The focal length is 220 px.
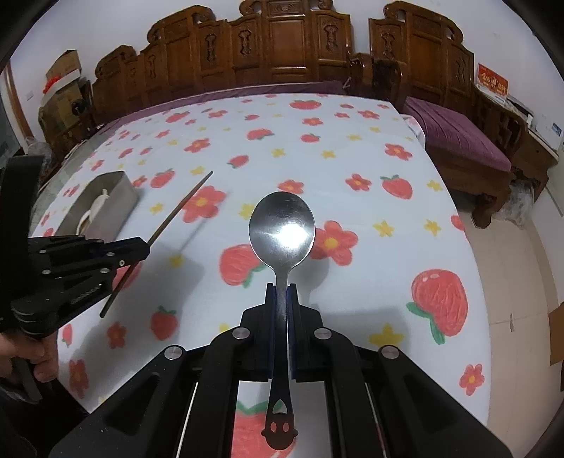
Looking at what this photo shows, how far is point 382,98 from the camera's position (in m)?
0.663

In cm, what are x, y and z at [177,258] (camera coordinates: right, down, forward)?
(-11.9, 2.4, 23.2)

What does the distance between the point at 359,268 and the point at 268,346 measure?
0.157 m

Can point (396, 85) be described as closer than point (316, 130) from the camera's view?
No

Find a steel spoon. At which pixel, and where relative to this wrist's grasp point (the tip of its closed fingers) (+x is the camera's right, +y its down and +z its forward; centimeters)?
(282, 229), offset (0.0, -4.2, 0.9)

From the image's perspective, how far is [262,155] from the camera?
33.9 cm

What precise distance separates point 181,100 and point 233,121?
0.976 metres

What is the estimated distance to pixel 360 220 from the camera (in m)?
0.243

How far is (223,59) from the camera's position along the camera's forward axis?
0.932 metres

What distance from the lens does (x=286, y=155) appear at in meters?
0.331

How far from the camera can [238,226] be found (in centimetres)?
25.1

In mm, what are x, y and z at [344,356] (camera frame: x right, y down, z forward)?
(22, 41, 65)

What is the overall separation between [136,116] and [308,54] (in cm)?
117.3

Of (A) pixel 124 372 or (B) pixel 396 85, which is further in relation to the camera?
(B) pixel 396 85

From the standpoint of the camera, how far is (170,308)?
0.196 meters

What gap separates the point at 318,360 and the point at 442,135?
2.805 feet

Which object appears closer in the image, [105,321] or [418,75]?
[105,321]

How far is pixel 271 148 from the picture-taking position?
347 mm
